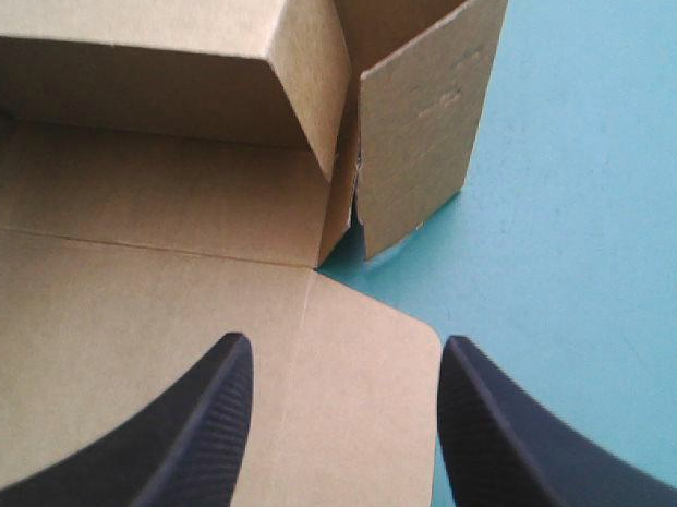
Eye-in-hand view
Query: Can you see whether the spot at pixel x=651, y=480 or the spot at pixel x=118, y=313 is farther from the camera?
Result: the spot at pixel x=118, y=313
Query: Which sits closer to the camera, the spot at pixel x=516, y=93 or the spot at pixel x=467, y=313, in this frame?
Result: the spot at pixel x=467, y=313
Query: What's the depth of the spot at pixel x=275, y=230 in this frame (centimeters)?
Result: 40.2 centimetres
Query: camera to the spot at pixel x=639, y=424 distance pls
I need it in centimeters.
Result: 34.5 centimetres
